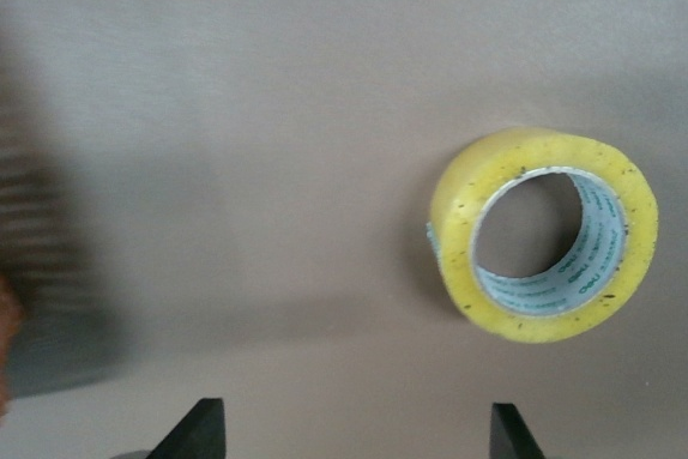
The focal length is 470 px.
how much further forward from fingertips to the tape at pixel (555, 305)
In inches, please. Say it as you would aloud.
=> four inches
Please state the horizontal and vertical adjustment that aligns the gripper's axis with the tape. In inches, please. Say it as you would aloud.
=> right: four inches and up: one inch
